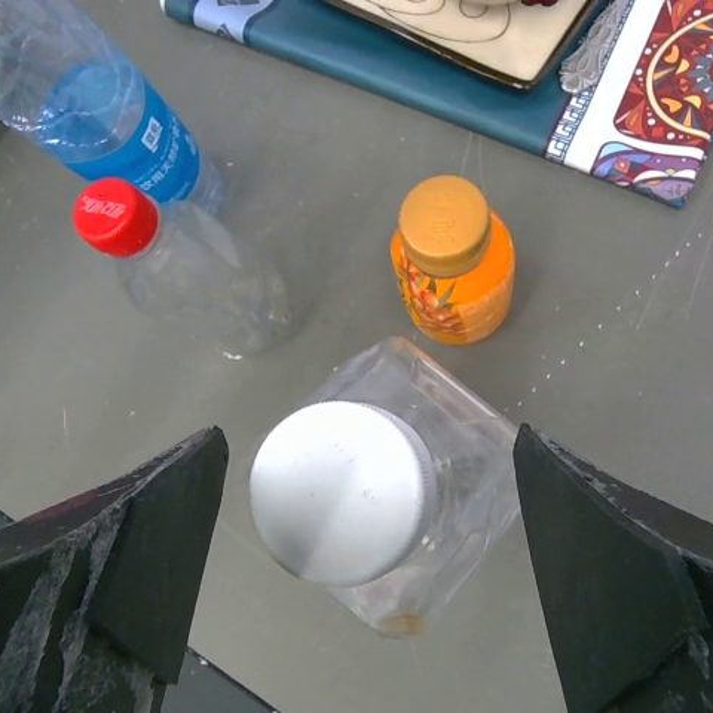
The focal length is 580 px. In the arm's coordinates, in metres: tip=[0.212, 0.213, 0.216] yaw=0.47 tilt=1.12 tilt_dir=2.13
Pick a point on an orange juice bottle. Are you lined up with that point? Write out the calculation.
Orange juice bottle: at (452, 245)
Going straight down, the gripper lands at: (370, 440)
Error right in the image ≈ 0.018 m
Error up in the image ≈ 0.090 m
Image right, in the arm's axes = (cos(yaw), sin(yaw)) = (cos(0.47), sin(0.47)) = (0.892, 0.453)
Image up, in the arm's axes = (-sin(yaw), cos(yaw)) = (-0.453, 0.892)
Move = error right * image right + error up * image up = 0.018 * (0.892, 0.453) + 0.090 * (-0.453, 0.892) = (-0.025, 0.088) m
Goal = tip + move = (0.212, 0.213) + (-0.025, 0.088) = (0.187, 0.301) m
Distance to move = sqrt((-0.025)^2 + 0.088^2) = 0.091 m
Lined up (within 0.02 m)? 0.091 >= 0.02, so no
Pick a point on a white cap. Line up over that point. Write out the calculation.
White cap: at (343, 483)
Going straight down, the gripper lands at: (370, 440)
Error right in the image ≈ -0.001 m
Error up in the image ≈ -0.012 m
Image right, in the arm's axes = (cos(yaw), sin(yaw)) = (cos(0.47), sin(0.47)) = (0.892, 0.453)
Image up, in the arm's axes = (-sin(yaw), cos(yaw)) = (-0.453, 0.892)
Move = error right * image right + error up * image up = -0.001 * (0.892, 0.453) + (-0.012) * (-0.453, 0.892) = (0.005, -0.011) m
Goal = tip + move = (0.212, 0.213) + (0.005, -0.011) = (0.217, 0.202) m
Distance to move = sqrt(0.005^2 + (-0.011)^2) = 0.012 m
Lined up before moving (within 0.02 m)? 0.012 < 0.02, so yes
